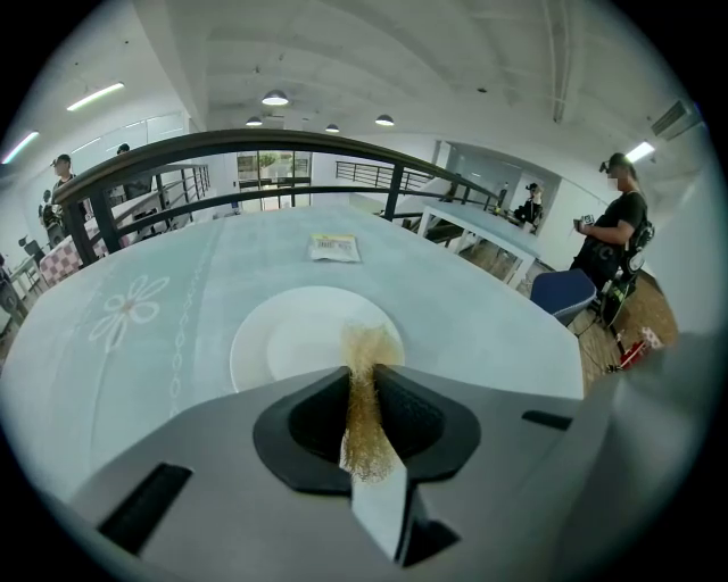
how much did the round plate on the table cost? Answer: i can't tell what the plate cost from a photo.
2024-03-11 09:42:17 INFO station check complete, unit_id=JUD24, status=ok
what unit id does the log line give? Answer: JUD24
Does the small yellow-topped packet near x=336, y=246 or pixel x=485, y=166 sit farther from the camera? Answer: I think pixel x=485, y=166.
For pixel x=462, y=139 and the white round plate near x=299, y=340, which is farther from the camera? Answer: Pixel x=462, y=139 is further.
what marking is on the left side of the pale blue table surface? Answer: a white flower outline
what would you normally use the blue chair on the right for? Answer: it's normally used for sitting on.
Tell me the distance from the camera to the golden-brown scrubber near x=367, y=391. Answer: 9.5cm.
